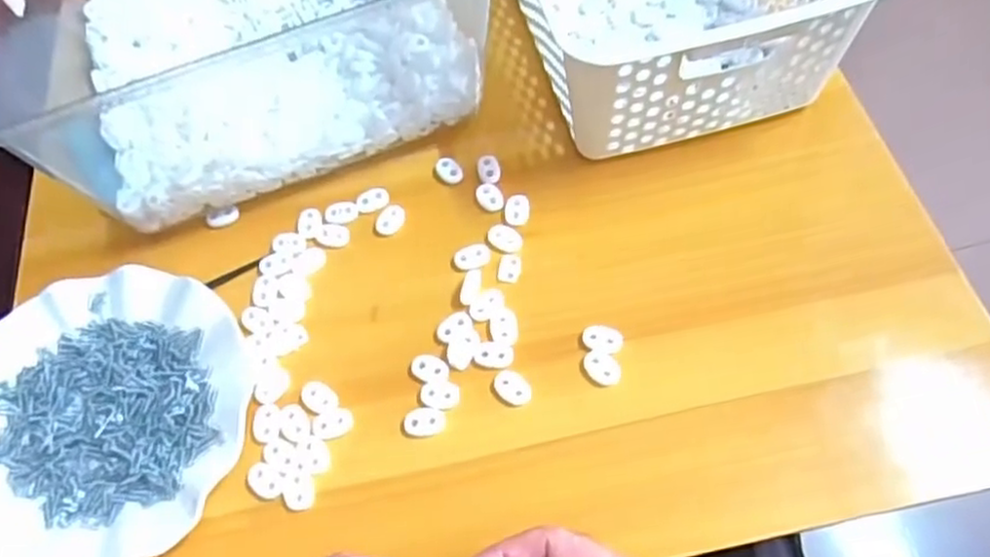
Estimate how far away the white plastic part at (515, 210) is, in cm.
47.0
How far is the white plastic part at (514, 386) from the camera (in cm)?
41.5
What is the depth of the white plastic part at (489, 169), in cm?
49.0
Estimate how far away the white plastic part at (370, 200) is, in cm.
48.4
